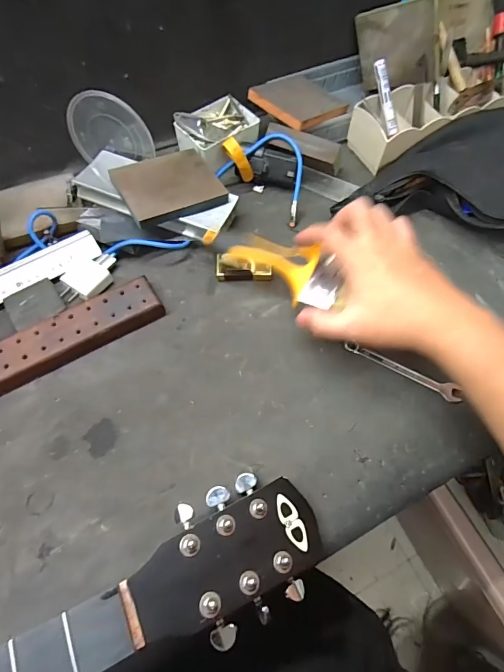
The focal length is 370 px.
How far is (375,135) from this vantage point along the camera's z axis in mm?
517

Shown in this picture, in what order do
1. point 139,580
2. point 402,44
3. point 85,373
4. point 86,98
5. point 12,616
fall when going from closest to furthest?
1. point 139,580
2. point 12,616
3. point 85,373
4. point 86,98
5. point 402,44

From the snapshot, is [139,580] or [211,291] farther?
[211,291]

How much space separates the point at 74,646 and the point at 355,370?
336mm

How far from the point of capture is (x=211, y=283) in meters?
0.469

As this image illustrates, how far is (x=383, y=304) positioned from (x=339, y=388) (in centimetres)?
11.8

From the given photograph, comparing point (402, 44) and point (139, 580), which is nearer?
point (139, 580)

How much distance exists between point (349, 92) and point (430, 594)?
1.148m

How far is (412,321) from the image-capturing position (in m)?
0.325

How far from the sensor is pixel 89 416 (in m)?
0.395

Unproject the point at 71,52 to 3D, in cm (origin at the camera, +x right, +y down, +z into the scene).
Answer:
(-21.0, -33.0, 43.5)

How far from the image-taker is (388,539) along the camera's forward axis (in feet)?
3.344

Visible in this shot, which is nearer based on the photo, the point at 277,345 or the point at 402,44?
the point at 277,345

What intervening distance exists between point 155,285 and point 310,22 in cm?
44.0

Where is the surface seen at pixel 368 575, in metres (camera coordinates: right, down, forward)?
(0.306, 0.630, 0.985)

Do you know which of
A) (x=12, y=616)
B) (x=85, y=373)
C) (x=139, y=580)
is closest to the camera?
(x=139, y=580)

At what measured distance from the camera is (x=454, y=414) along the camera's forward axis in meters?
0.396

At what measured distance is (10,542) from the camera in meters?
0.348

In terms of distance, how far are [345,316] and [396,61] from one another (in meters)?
0.451

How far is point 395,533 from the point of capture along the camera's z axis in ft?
3.367

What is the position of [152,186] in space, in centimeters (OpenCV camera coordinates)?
(-12.4, -18.6, 46.5)

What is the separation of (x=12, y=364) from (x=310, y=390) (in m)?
0.322

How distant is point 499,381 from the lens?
0.303m
